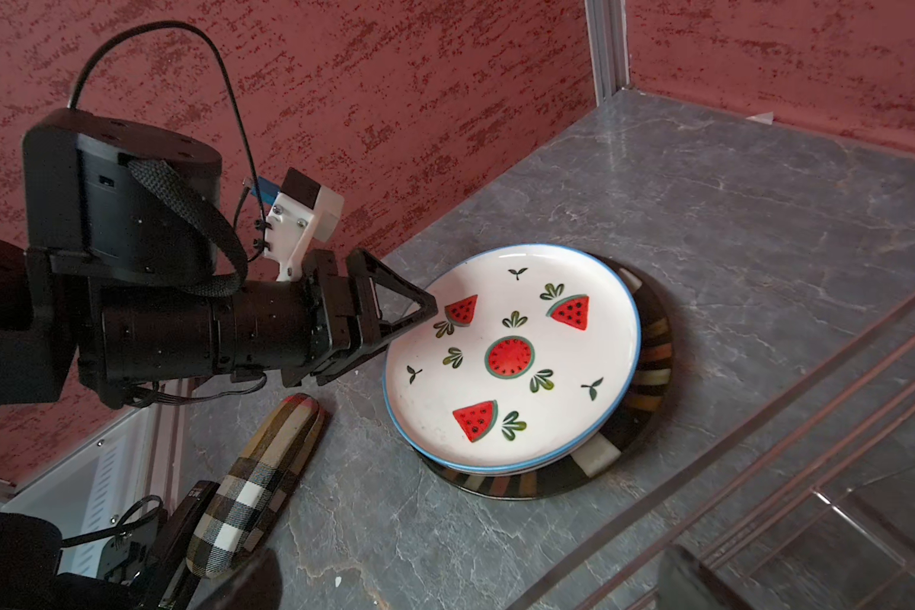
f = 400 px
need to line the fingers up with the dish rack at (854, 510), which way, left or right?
Right.

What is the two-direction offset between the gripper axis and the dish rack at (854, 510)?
8.4 inches to the right and 3.3 inches down.

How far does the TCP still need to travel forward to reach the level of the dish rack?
3.6 inches.

